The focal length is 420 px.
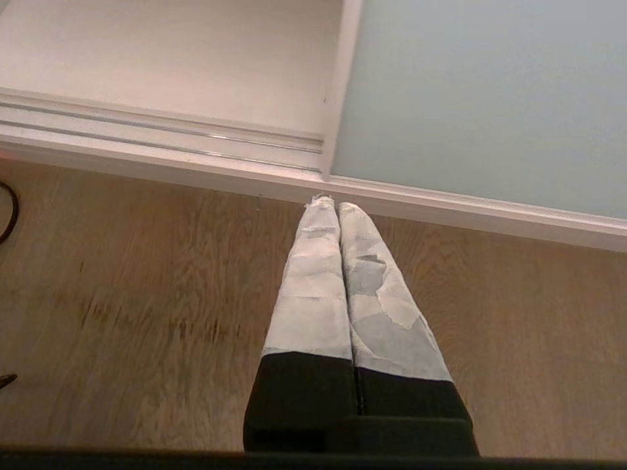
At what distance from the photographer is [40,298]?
27.15 inches

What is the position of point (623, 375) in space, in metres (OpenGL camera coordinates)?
(0.524, -0.239, -0.729)

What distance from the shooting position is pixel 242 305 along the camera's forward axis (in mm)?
717

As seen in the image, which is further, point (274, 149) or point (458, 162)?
point (274, 149)

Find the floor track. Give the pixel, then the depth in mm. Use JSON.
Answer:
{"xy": [125, 134], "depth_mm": 761}

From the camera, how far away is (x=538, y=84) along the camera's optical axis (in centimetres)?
52.5

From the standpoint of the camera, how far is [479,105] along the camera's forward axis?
1.847 feet

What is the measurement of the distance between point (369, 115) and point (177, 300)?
433 mm

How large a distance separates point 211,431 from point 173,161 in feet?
1.51

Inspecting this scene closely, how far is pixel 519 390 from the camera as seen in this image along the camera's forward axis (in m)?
0.70

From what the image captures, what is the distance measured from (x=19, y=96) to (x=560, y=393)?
109.9 cm

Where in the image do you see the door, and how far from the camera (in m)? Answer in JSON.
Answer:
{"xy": [522, 97], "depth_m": 0.543}

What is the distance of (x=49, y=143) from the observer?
752mm

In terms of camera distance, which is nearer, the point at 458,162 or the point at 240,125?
the point at 458,162

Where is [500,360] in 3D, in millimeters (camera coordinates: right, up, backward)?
(314, -212, -719)

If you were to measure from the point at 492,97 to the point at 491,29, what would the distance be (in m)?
0.10

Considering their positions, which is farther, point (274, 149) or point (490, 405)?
point (274, 149)

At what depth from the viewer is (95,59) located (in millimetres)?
819

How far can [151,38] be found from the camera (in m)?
0.85
